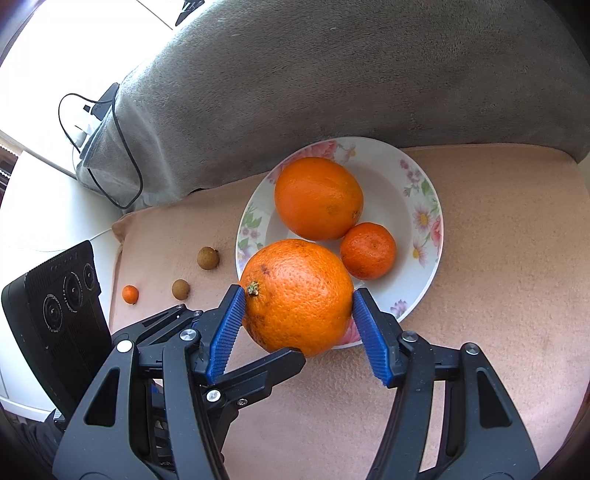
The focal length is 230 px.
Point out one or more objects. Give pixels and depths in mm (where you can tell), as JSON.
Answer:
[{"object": "plate", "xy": [420, 177], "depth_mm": 146}, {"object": "grey blanket", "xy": [332, 74], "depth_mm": 117}, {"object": "black cable", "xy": [132, 161]}, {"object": "mandarin", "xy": [368, 250], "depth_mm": 144}]

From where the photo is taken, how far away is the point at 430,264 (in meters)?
0.13

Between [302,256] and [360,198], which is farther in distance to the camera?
[360,198]

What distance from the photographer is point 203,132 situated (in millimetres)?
169

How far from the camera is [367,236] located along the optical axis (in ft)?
0.48

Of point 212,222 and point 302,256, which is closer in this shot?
point 302,256

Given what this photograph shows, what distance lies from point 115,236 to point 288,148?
1.662 ft

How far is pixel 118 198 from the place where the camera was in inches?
15.76

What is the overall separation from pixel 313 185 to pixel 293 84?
73mm

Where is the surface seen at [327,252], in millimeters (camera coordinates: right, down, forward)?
(17, 11, 123)

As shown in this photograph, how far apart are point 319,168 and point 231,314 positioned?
0.11m

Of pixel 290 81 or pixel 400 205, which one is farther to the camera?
pixel 400 205

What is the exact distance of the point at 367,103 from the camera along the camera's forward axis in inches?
5.45

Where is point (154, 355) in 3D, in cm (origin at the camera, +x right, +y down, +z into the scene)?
(-5.2, 4.5, 6.2)

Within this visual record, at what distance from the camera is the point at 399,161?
6.30 inches

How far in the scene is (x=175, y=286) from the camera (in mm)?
261

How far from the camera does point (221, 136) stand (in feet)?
0.58

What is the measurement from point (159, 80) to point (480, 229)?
10.68 inches
